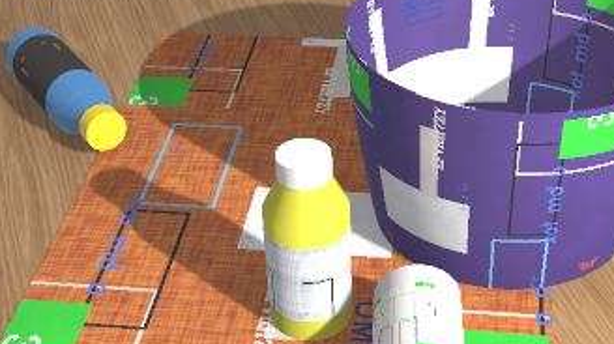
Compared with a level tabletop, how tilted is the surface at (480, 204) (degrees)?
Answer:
Approx. 82°
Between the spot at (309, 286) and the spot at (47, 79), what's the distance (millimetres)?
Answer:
Approx. 307 millimetres
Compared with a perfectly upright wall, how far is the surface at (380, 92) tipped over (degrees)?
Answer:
Approx. 3°
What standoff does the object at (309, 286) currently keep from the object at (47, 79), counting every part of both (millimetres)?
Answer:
Approx. 198 millimetres
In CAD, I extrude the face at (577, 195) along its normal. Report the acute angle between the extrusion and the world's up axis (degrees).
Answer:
Approx. 83°
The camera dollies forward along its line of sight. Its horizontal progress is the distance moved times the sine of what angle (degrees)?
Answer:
Approx. 55°
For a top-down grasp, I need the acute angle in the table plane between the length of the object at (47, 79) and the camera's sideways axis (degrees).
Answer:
Approx. 58°
